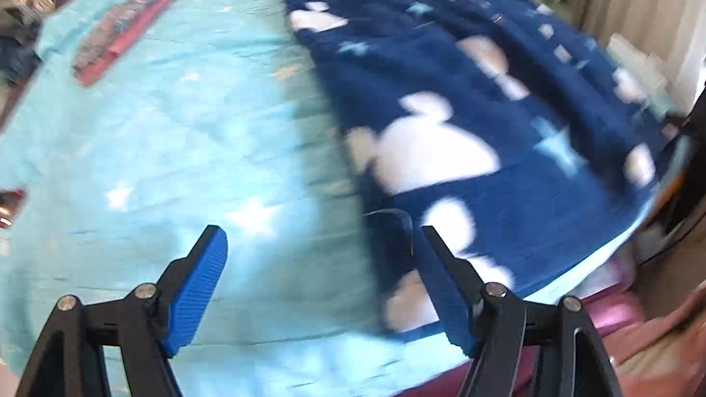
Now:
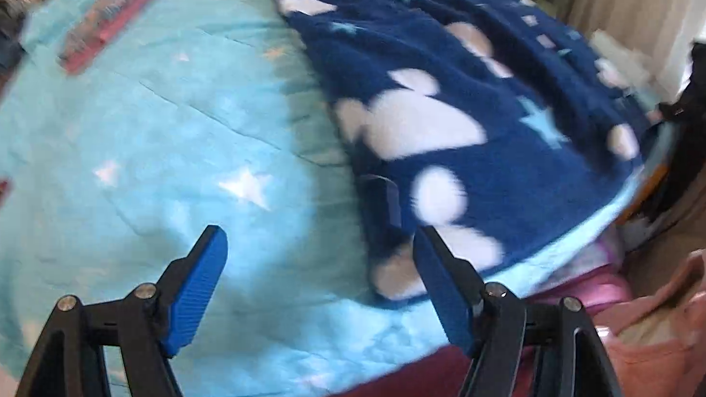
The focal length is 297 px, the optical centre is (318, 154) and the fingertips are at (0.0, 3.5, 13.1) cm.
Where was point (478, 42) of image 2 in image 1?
[493, 58]
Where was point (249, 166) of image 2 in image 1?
[256, 196]
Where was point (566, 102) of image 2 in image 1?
[583, 124]
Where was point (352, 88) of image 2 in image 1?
[363, 114]
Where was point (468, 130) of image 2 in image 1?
[481, 158]
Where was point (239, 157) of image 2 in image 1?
[246, 187]
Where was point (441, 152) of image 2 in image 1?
[453, 183]
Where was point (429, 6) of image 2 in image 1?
[443, 20]
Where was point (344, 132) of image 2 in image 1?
[353, 161]
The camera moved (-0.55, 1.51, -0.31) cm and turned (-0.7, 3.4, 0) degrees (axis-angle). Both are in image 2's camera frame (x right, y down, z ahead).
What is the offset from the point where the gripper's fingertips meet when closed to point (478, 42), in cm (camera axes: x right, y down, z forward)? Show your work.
Same point in image 1: (493, 58)
Lens distortion: too large to triangulate
Depth ≈ 21.8 cm
Right of the camera ≈ 13.9 cm
Down from the camera ≈ -9.7 cm
Offset = (right, down, depth) - fingertips = (13.9, -9.7, 21.8) - (0.0, 3.5, 13.1) = (13.9, -13.2, 8.7) cm
Between the fingers? no
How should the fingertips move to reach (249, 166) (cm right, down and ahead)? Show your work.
Same point in image 1: (256, 196)
Lens distortion: small
With the camera's turn undone = (256, 196) rotated by (0.7, -3.4, 0) degrees = (237, 193)
Parallax in y = 193 - 166 = 27 px
Pixels from centre = 193 - 154 = 39 px
Depth = (focal length × move down - pixels from centre × move ahead) / parallax = (297 × 1.51 - 39 × (-0.31)) / 27 = (448.47 - (-12.09)) / 27 = 460.56 / 27 = 17.1 cm
Right of the camera ≈ -4.1 cm
Down from the camera ≈ 0.7 cm
Offset = (right, down, depth) - fingertips = (-4.1, 0.7, 17.1) - (0.0, 3.5, 13.1) = (-4.1, -2.8, 4.0) cm
Between the fingers? no
